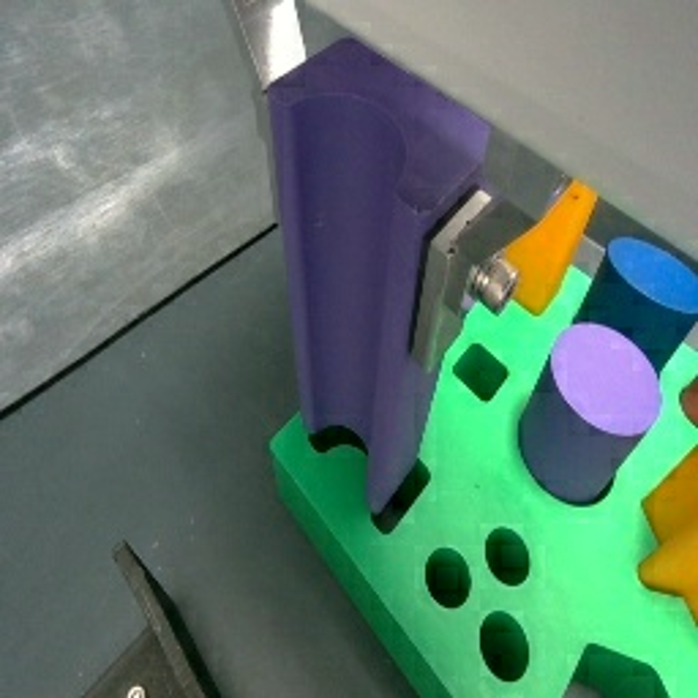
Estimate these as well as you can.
<question>How far is the surface at (44,42) to the surface at (475,677)?</question>
<answer>426 mm.</answer>
<question>How far is the surface at (573,208) to the surface at (543,334)?</question>
<answer>66 mm.</answer>
<question>How far is the surface at (500,404) to the surface at (222,85)?</question>
<answer>316 mm.</answer>
<question>For this image, is the camera closer to the surface at (44,42) or not, when compared with the surface at (573,208)? Reply YES or NO.</question>
<answer>NO.</answer>
